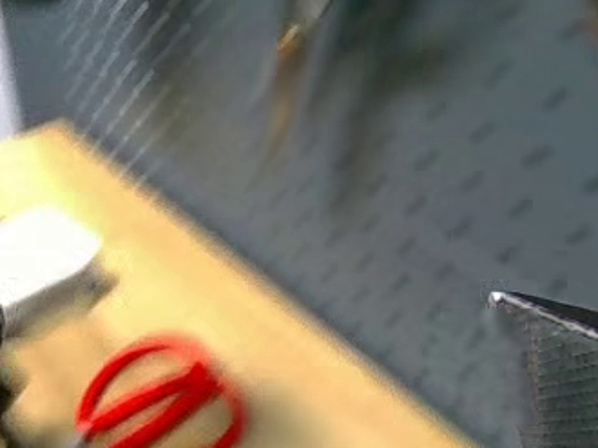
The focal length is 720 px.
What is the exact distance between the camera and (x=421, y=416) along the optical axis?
0.399m

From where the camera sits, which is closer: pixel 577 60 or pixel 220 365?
pixel 577 60

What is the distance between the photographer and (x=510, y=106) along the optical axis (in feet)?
0.977

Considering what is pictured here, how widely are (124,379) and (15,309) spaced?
0.165m

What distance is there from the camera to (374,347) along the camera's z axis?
42.3 cm

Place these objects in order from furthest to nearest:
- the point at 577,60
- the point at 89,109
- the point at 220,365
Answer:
the point at 89,109 → the point at 220,365 → the point at 577,60

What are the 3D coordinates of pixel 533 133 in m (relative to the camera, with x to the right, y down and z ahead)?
(0.089, -0.034, 0.295)

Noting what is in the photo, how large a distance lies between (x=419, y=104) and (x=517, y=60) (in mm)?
51

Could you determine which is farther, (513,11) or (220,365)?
(220,365)

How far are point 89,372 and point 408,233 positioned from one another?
0.638 feet

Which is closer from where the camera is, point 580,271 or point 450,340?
point 580,271

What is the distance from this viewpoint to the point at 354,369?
423 millimetres

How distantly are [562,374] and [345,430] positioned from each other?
0.307 meters

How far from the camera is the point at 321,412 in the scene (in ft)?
1.290

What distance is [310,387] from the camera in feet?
1.338

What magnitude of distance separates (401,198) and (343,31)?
0.274ft

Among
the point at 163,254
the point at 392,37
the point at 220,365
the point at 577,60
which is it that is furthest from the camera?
the point at 163,254

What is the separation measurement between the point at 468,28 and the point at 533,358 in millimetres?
223

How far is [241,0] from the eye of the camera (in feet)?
1.278

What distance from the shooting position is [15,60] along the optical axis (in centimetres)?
69.2

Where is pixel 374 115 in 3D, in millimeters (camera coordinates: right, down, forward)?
(34, -51, 352)

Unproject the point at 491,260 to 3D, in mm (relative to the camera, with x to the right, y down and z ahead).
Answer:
(84, 17, 334)

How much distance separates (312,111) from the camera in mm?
383
